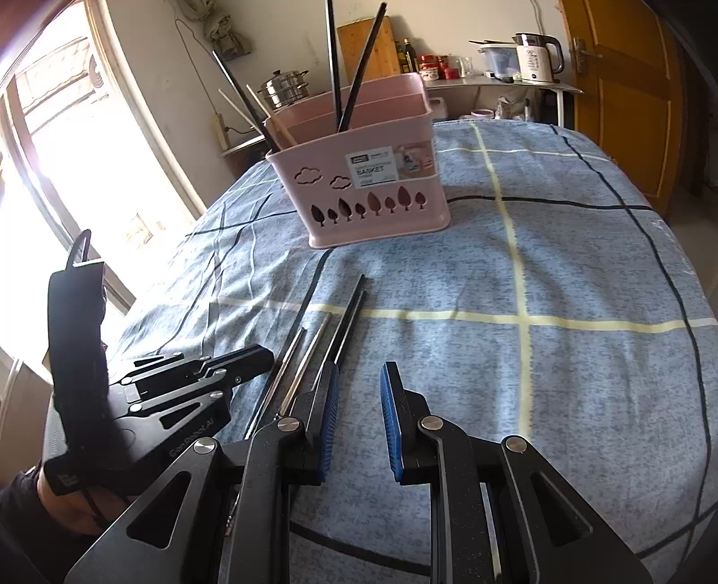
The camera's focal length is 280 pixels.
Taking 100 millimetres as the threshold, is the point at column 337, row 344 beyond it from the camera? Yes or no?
Yes
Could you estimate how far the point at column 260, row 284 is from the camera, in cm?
26.2 centimetres or so.
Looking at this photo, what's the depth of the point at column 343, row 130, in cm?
Depth: 18.9 centimetres.
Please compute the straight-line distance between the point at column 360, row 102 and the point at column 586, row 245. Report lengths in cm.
Straight line: 25.8 centimetres.
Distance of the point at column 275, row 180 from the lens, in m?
I'd estimate 0.482 metres.
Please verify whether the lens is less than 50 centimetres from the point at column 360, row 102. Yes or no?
Yes
